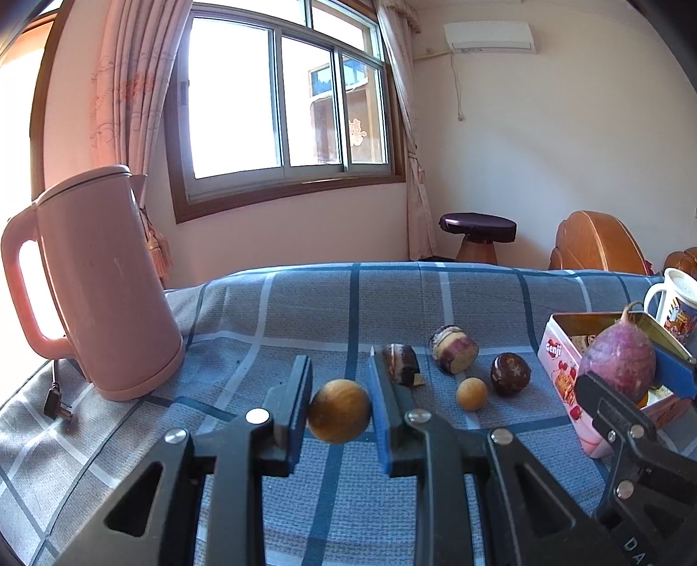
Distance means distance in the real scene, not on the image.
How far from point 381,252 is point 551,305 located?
1823 millimetres

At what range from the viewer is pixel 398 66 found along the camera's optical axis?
5.466 feet

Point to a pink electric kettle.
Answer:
(99, 283)

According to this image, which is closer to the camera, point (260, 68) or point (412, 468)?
point (412, 468)

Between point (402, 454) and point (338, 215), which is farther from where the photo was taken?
point (338, 215)

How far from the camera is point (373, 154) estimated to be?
6.543 feet

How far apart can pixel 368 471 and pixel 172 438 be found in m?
0.14

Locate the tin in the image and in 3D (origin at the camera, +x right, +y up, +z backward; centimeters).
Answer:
[560, 360], at (19.8, -6.9, -19.1)

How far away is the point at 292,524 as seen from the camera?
0.11 metres

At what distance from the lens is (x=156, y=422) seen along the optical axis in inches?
6.95

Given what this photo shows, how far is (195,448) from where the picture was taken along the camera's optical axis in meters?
0.06

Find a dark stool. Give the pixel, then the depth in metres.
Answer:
[476,235], 1.780 metres

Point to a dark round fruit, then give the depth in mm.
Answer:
(510, 373), 196 mm

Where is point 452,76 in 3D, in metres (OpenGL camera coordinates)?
(0.944, 1.852, -1.817)

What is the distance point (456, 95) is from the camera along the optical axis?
188.1cm

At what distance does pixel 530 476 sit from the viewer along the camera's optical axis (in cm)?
4.6

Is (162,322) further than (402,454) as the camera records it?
Yes

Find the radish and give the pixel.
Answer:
[619, 362]

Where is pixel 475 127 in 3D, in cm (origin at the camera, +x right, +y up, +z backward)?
(110.8, 135.2, -192.0)

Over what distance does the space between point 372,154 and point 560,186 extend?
63.33 inches

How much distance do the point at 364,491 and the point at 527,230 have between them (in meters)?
2.49

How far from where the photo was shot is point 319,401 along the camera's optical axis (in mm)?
102

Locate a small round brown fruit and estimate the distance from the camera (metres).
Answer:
(339, 411), 0.098 metres
